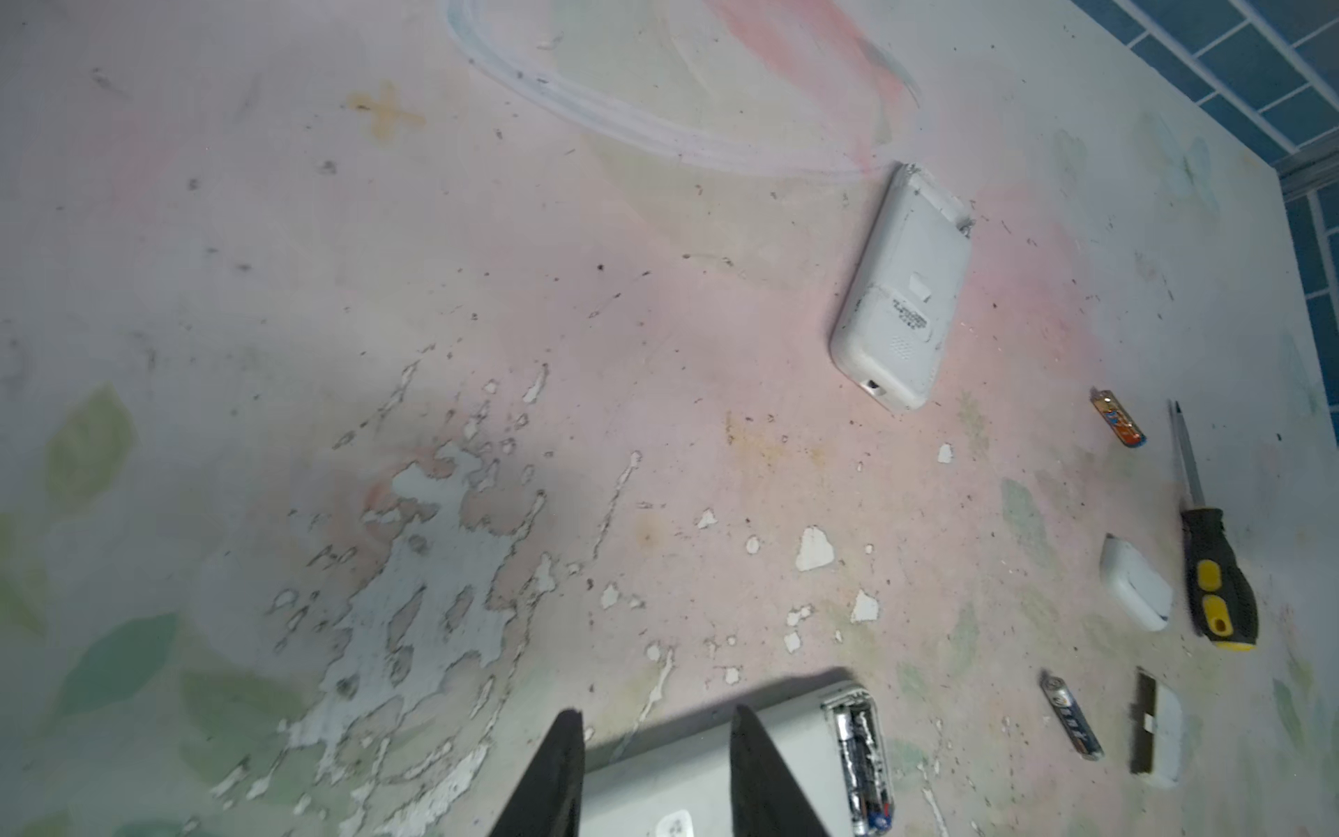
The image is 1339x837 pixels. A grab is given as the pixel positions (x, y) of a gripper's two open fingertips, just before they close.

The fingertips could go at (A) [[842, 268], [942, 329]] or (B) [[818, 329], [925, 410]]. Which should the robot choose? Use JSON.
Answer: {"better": "A", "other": "off_balance"}

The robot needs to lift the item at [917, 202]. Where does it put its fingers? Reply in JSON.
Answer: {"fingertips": [[838, 254], [926, 410]]}

